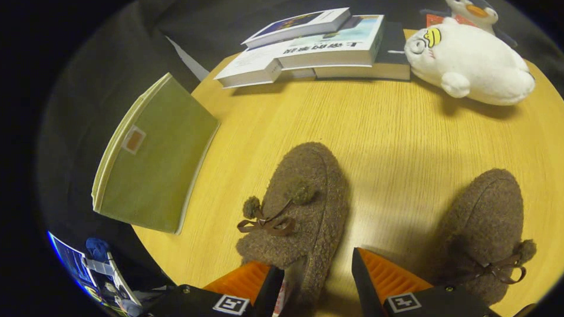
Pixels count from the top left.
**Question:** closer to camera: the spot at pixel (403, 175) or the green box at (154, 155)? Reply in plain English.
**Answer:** In the depth comparison of the spot at pixel (403, 175) and the green box at (154, 155), the closer one is the spot at pixel (403, 175).

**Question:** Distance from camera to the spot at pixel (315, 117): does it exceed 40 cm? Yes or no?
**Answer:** no

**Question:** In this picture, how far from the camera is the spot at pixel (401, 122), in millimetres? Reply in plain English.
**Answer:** The spot at pixel (401, 122) sits 205 mm from the camera.

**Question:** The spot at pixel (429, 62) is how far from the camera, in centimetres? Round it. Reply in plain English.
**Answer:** Seen from the camera, the spot at pixel (429, 62) lies at a depth of 16 cm.

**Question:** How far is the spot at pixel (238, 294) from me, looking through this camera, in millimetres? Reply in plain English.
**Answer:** The spot at pixel (238, 294) appears at a camera distance of 72 mm.

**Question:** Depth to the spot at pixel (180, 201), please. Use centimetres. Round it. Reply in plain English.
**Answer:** The spot at pixel (180, 201) sits 31 cm from the camera.

